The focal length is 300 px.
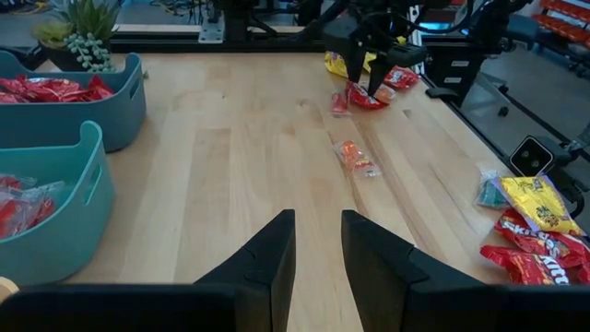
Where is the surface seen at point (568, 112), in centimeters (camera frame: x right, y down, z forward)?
(210.8, -44.5, 230.2)

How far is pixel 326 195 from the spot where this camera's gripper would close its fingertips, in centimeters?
23.9

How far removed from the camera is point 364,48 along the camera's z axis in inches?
17.64

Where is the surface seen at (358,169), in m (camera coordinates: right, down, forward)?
(0.078, 0.000, 0.384)

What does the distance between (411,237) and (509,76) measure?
126.08 inches

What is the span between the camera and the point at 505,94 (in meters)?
2.406

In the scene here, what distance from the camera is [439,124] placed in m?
0.477

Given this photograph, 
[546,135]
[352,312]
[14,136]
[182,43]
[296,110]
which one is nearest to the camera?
[352,312]

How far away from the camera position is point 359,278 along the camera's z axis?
90 millimetres

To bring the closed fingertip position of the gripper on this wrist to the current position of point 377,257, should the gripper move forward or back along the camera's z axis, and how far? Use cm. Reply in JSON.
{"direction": "back", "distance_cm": 3.5}

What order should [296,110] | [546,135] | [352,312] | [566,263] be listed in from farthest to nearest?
1. [546,135]
2. [296,110]
3. [566,263]
4. [352,312]

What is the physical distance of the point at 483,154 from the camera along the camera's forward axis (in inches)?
16.63

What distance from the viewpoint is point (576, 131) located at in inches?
82.59

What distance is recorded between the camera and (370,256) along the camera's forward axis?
0.080 m

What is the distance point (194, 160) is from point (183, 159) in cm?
1.3

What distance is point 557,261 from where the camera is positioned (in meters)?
0.280

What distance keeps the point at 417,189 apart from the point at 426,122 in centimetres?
16.6

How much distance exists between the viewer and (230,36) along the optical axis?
62.5 cm

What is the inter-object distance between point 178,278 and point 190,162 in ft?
0.515

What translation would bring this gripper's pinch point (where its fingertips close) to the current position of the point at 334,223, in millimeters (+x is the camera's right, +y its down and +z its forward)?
(29, 38, 207)

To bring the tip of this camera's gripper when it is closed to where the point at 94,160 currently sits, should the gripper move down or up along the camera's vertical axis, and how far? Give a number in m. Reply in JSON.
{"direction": "up", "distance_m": 0.027}

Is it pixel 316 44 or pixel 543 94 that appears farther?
pixel 543 94

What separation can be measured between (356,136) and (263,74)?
240 mm

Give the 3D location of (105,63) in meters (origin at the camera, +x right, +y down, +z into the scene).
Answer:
(-0.324, -0.179, 0.499)

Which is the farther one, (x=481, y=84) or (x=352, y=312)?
(x=481, y=84)

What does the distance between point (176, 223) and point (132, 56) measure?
0.257 meters

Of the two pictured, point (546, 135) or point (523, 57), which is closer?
point (546, 135)
